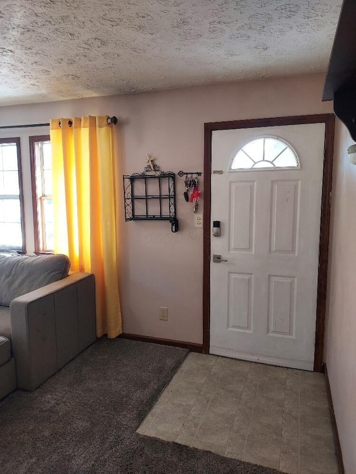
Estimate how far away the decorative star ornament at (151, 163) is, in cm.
298.8
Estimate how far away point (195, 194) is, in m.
2.850
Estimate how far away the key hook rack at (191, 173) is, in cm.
288.7
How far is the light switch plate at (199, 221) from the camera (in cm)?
290.8
